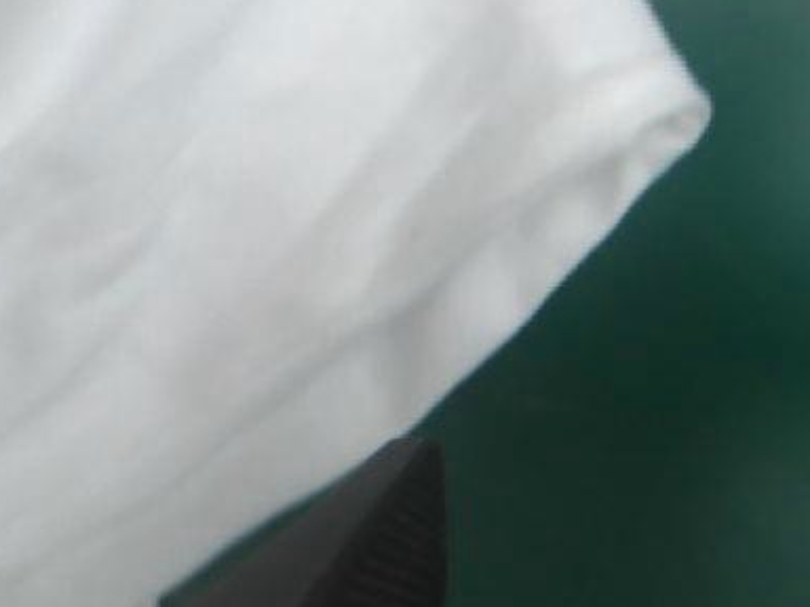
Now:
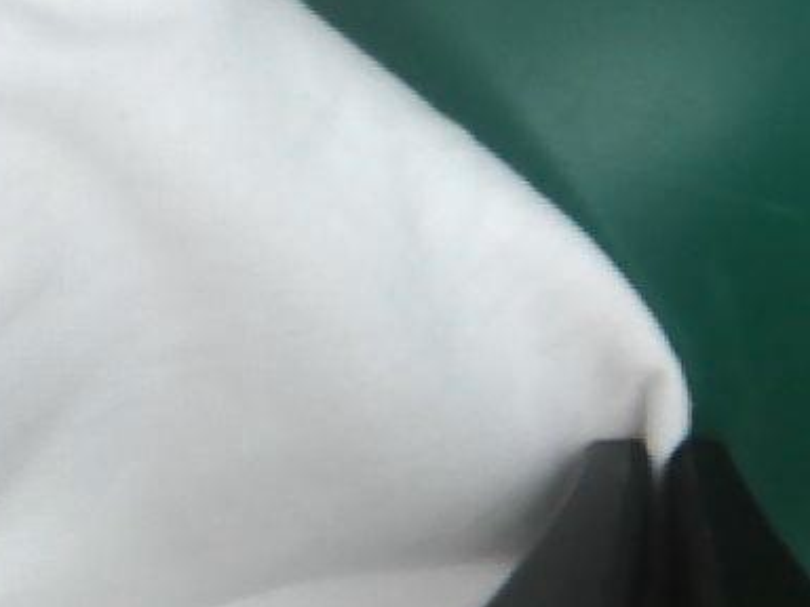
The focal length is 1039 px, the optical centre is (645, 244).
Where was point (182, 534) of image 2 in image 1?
[171, 239]
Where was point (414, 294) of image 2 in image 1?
[364, 15]
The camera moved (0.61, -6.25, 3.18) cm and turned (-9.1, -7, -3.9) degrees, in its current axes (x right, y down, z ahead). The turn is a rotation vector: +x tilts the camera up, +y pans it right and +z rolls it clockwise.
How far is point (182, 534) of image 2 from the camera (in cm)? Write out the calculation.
Match in image 1: (171, 239)
Lens distortion: small
Corrected for the turn = (171, 239) rotated by (9.1, 7, 3.9) degrees = (318, 49)
Parallax in y = 49 − 534 = -485 px
Pixels from centre = 49 − 244 = -195 px
Depth = (focal length × move down − pixels from centre × move ahead) ÷ parallax = (1039 × (-6.25) − (-195) × 3.18) ÷ (-485) = (-6493.75 − (-620.1)) ÷ (-485) = -5873.65 ÷ (-485) = 12.1 cm
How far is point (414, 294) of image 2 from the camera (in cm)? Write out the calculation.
Match in image 1: (364, 15)
Lens distortion: small
Corrected for the turn = (364, 15) rotated by (9.1, 7, 3.9) degrees = (508, -173)
Parallax in y = -173 − 294 = -467 px
Pixels from centre = -173 − 244 = -417 px
Depth = (focal length × move down − pixels from centre × move ahead) ÷ parallax = (1039 × (-6.25) − (-417) × 3.18) ÷ (-467) = (-6493.75 − (-1326.06)) ÷ (-467) = -5167.69 ÷ (-467) = 11.1 cm
